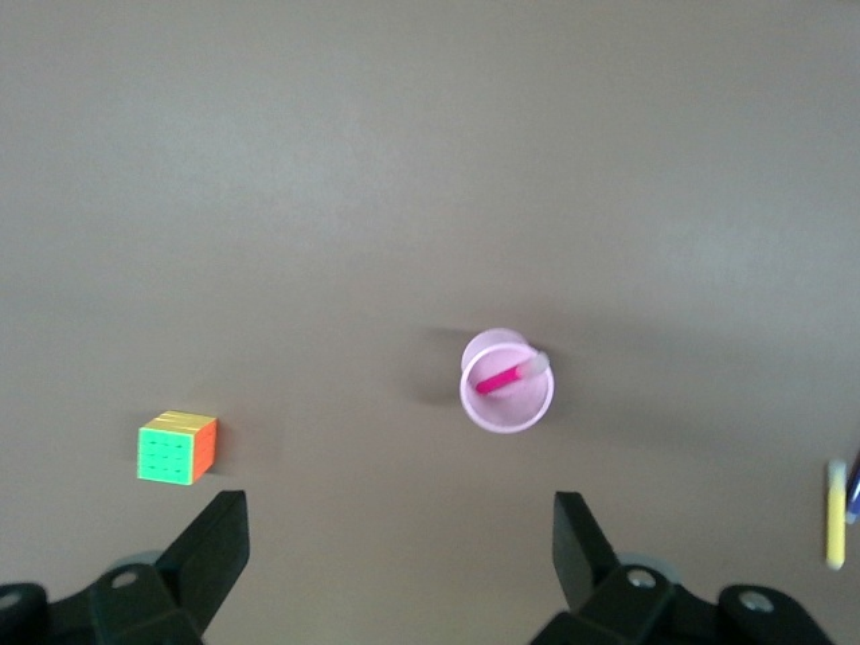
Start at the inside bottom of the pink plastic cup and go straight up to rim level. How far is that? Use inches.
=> 4 inches
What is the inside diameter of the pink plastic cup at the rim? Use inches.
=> 3 inches
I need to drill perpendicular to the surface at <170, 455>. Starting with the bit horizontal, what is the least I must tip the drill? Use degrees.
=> 90 degrees
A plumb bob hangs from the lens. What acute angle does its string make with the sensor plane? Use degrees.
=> 81 degrees
